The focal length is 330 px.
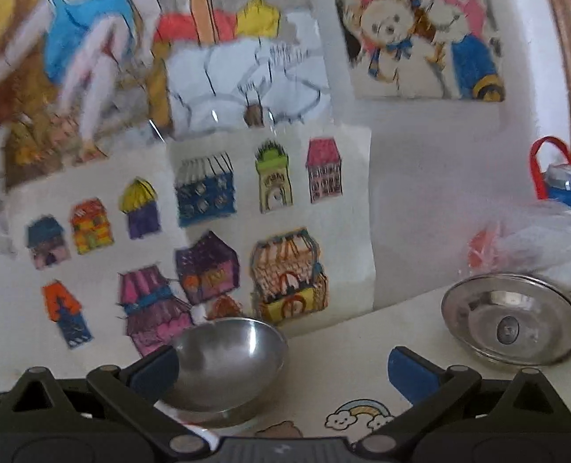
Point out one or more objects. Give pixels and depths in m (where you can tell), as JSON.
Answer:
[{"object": "steel plate", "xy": [514, 318], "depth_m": 0.281}, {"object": "blue bottle", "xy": [566, 181]}, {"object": "plastic bag", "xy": [553, 237], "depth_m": 0.265}]

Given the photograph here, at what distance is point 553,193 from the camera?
29.9 centimetres

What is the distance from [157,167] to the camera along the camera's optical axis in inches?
10.79

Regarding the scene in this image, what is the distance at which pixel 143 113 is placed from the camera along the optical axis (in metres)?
0.260

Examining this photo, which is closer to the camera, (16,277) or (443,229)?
(16,277)

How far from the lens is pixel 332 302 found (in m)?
0.353

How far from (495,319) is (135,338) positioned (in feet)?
1.270

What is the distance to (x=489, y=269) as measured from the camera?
1.105 feet

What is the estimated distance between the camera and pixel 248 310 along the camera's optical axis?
0.332m

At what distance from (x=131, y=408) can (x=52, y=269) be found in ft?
0.948

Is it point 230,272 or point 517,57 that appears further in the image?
point 517,57

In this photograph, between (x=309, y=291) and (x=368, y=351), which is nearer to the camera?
(x=368, y=351)

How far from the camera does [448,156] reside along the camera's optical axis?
14.01 inches

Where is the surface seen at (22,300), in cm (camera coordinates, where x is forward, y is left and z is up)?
(26.3, 28.4, -6.5)

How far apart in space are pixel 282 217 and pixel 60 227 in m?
0.221

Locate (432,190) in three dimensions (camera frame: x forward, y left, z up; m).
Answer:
(0.361, -0.173, 0.052)

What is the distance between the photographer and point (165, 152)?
273mm

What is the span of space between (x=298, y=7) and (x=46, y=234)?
0.329m
